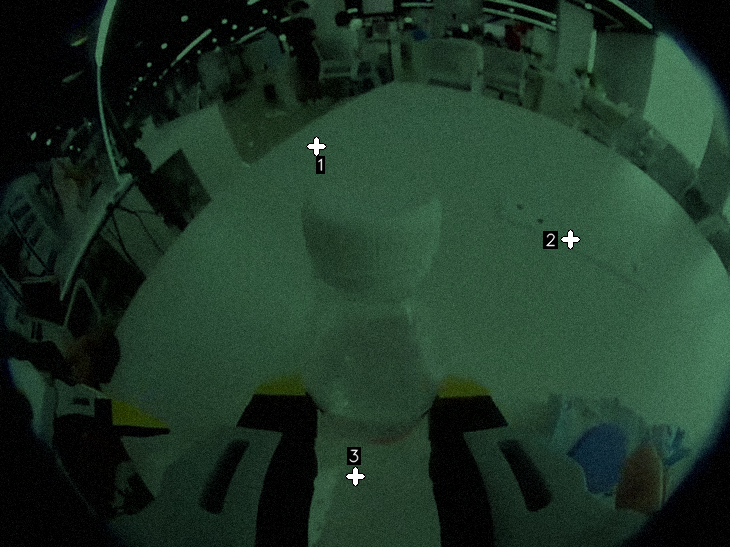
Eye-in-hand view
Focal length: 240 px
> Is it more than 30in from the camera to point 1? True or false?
false
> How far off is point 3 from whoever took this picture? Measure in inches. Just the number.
5.5
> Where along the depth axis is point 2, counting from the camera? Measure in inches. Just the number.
9.6
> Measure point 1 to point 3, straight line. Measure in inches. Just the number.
20.0
